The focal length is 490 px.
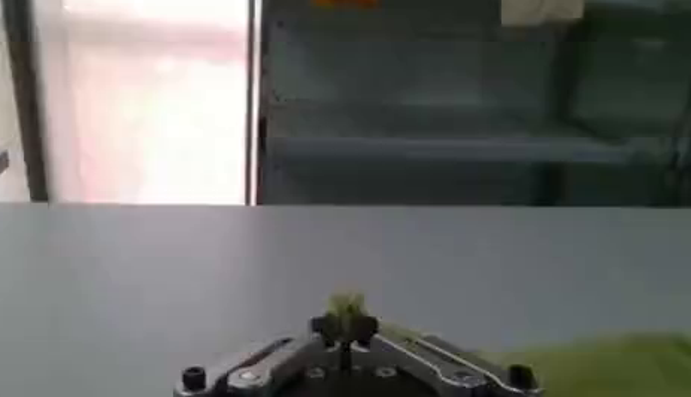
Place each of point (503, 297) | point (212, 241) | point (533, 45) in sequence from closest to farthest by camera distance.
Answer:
1. point (503, 297)
2. point (212, 241)
3. point (533, 45)

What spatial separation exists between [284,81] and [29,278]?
1096 mm

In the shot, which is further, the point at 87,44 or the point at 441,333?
the point at 87,44

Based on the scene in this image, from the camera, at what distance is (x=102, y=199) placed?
160.9cm

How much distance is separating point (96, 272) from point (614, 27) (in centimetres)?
152.9

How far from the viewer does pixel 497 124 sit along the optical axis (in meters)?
1.35

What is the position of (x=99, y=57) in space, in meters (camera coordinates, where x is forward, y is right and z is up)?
(1.467, -0.760, 0.435)

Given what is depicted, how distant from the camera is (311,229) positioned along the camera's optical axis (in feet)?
1.59

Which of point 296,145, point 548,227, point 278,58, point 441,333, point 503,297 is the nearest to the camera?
point 441,333

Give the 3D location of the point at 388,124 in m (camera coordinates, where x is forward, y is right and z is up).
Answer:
(1.242, 0.105, 0.184)

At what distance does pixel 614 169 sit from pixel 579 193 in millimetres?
158

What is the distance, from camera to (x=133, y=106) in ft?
5.02

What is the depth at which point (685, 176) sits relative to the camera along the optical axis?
3.873 ft

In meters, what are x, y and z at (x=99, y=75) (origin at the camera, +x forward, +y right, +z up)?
(1.485, -0.770, 0.384)

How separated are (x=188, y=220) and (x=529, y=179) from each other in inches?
53.55

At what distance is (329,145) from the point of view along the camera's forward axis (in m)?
1.08

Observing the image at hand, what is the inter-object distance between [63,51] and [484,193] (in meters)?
1.38

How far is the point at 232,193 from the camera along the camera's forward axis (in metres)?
1.67

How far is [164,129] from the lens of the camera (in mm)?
1563

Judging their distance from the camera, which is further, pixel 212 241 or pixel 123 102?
pixel 123 102

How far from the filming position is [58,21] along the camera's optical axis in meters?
1.42

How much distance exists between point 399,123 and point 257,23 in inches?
19.56

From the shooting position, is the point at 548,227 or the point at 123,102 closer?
the point at 548,227
